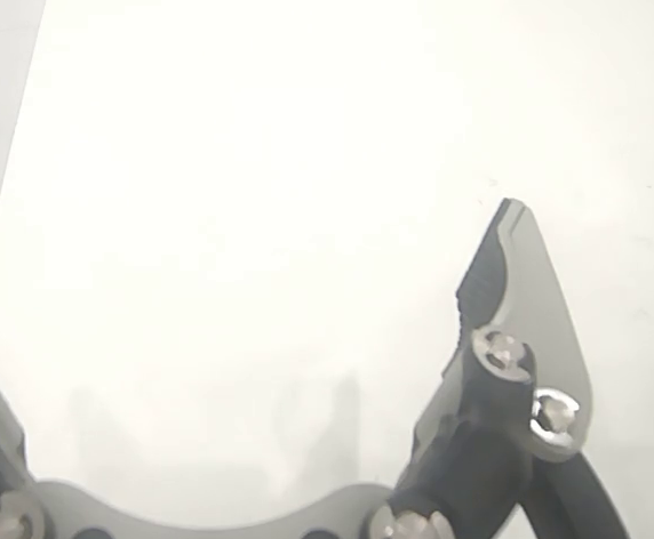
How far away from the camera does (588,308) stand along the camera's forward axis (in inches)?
11.82

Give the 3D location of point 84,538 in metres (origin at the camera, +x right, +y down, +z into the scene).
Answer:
(-0.028, 0.032, 0.064)

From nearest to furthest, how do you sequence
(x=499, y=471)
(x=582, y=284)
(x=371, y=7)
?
1. (x=499, y=471)
2. (x=582, y=284)
3. (x=371, y=7)

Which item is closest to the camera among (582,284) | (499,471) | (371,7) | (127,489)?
(499,471)

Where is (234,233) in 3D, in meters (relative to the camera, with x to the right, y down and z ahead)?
(-0.052, -0.020, 0.315)

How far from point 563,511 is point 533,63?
34.1 centimetres

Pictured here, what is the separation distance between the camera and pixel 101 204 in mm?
322

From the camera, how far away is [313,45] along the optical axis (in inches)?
14.98

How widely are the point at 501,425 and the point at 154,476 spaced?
219mm

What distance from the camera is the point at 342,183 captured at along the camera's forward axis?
331mm

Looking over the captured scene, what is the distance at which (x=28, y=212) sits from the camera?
319 millimetres

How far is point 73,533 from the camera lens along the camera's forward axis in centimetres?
6.3

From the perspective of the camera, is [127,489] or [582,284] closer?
[127,489]

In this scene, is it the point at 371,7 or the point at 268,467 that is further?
the point at 371,7

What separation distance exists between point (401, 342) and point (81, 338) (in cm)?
16.8

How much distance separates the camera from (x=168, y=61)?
0.375 m

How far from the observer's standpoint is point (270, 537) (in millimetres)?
69

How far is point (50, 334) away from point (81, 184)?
0.324ft

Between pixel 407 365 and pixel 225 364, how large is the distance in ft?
0.291

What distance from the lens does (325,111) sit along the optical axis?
0.354 meters

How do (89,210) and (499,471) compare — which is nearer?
(499,471)

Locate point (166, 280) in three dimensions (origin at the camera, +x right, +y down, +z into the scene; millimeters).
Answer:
(-89, 7, 302)

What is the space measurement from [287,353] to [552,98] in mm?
229
